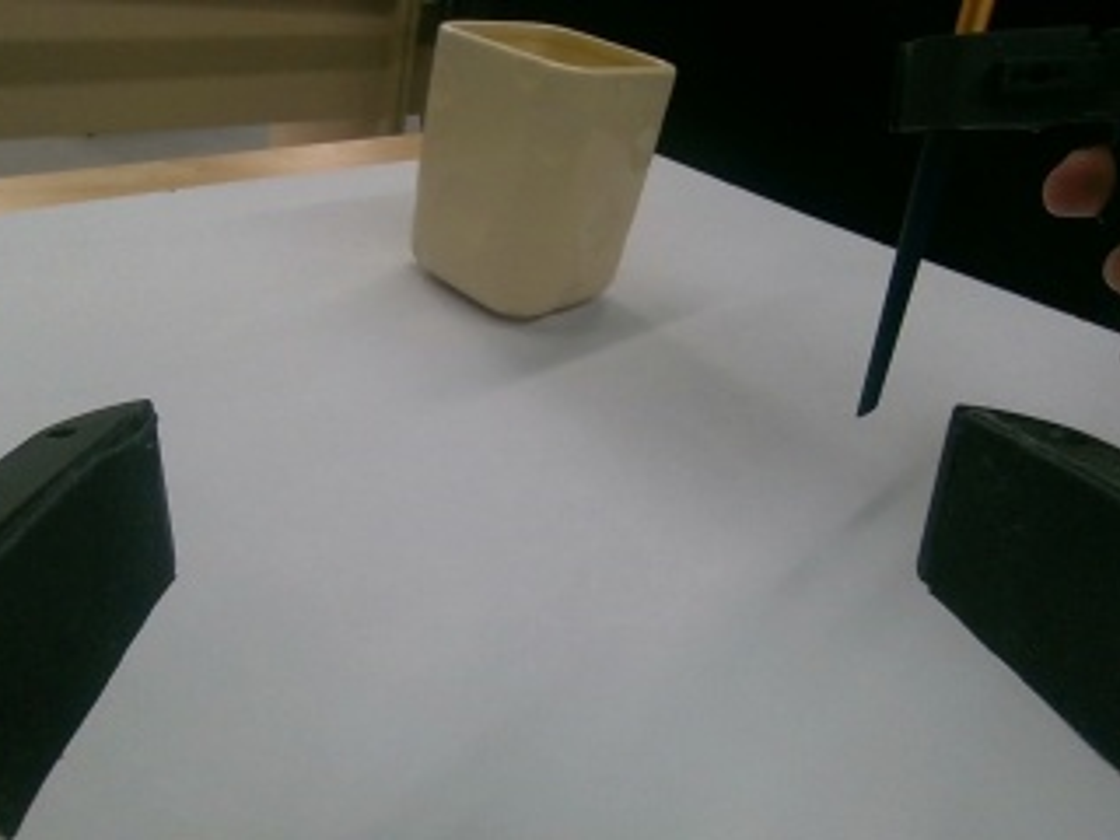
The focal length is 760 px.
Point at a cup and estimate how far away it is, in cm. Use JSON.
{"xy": [544, 106], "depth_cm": 28.9}
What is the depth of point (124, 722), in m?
0.166
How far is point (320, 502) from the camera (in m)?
0.232
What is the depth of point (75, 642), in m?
0.072
